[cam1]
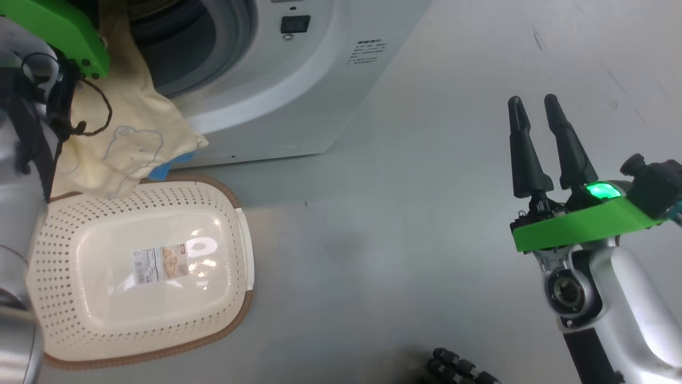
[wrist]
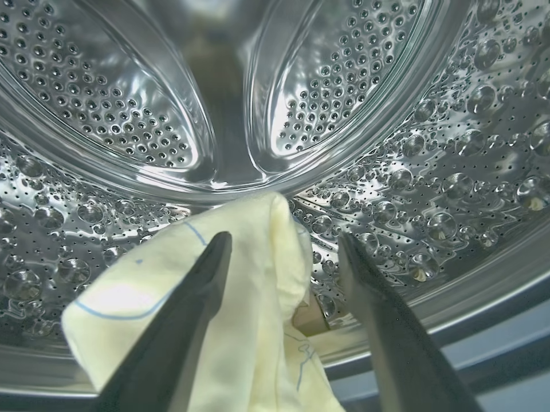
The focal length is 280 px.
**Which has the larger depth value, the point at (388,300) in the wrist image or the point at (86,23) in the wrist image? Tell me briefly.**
That's the point at (86,23) in the wrist image.

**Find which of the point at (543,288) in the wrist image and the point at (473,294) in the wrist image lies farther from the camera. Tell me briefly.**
The point at (473,294) in the wrist image lies farther out.

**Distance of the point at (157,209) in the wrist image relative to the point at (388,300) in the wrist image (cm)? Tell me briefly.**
roughly 35.0 cm

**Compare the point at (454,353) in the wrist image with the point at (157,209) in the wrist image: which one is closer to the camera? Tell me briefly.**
Looks like the point at (454,353) in the wrist image.

